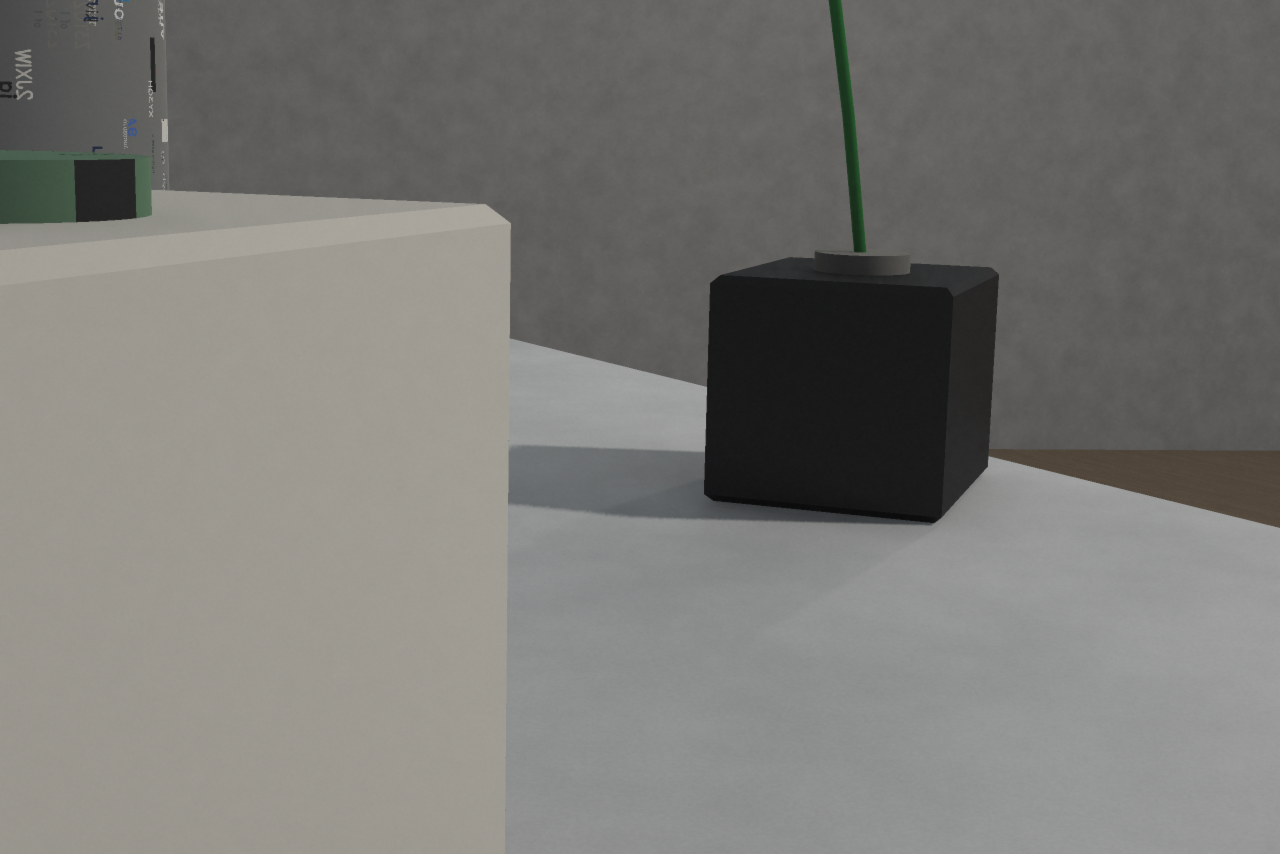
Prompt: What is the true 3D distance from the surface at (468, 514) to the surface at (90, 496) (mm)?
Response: 62 mm

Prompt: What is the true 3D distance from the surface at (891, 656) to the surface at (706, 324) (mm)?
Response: 3799 mm

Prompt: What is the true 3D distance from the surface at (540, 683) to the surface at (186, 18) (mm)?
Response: 3835 mm

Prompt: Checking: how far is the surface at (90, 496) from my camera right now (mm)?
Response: 123 mm

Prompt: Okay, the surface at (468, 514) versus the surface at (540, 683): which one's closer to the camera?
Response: The surface at (468, 514)

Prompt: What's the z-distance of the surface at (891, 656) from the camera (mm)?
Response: 329 mm

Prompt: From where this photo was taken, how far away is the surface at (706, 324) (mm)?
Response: 4115 mm

